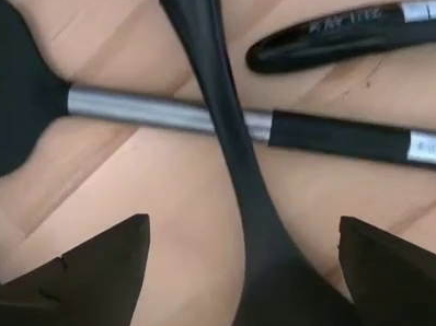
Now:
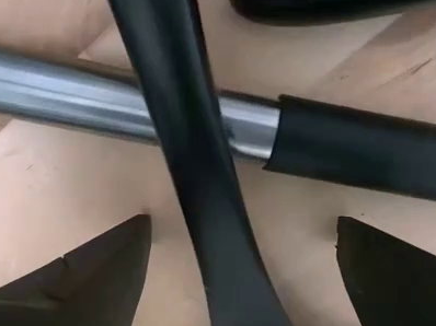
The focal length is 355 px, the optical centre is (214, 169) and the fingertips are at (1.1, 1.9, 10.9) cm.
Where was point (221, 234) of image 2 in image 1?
[250, 187]
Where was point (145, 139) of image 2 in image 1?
[206, 133]
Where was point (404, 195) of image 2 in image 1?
[342, 157]
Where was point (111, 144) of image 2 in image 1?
[188, 138]
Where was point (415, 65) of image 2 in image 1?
[346, 90]
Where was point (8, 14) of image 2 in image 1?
[139, 76]
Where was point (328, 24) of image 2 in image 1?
[296, 73]
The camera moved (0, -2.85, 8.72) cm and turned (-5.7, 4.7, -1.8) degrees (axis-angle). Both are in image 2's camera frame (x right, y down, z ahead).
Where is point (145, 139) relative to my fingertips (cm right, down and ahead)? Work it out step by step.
Same point in image 1: (206, 133)
Lens distortion: small
With the camera's turn undone = (206, 133) rotated by (5.7, -4.7, 1.8) degrees = (178, 96)
Disparity in y = 96 − 139 = -43 px
Pixels from centre = 96 − 169 = -73 px
Depth = (focal length × move down − pixels from centre × move ahead) / disparity = (355 × (-2.85) − (-73) × 8.72) / (-43) = (-1011.75 − (-636.56)) / (-43) = -375.19 / (-43) = 8.7 cm
Right of the camera = (x − centre x) × depth / focal length = (145 − 214) × 8.7 / 355 = -1.7 cm
Down from the camera = (y − centre y) × depth / focal length = (139 − 169) × 8.7 / 355 = -0.7 cm
Offset = (right, down, depth) − fingertips = (-1.7, -0.7, 8.7) − (1.1, 1.9, 10.9) = (-2.8, -2.6, -2.2) cm
Would the fingertips close on that exact spot? no
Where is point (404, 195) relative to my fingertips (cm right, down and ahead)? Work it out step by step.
Same point in image 1: (342, 157)
Lens distortion: small
With the camera's turn undone = (342, 157) rotated by (5.7, -4.7, 1.8) degrees = (312, 126)
Disparity in x = 312 − 404 = -92 px
Pixels from centre = 312 − 214 = 98 px
Depth = (focal length × move right − pixels from centre × move ahead) / disparity = (355 × 0 − 98 × 8.72) / (-92) = (0 − 854.56) / (-92) = -854.56 / (-92) = 9.3 cm
Right of the camera = (x − centre x) × depth / focal length = (404 − 214) × 9.3 / 355 = 5.0 cm
Down from the camera = (y − centre y) × depth / focal length = (195 − 169) × 9.3 / 355 = 0.7 cm
Offset = (right, down, depth) − fingertips = (5.0, 0.7, 9.3) − (1.1, 1.9, 10.9) = (3.9, -1.2, -1.6) cm
Would the fingertips close on that exact spot? maybe
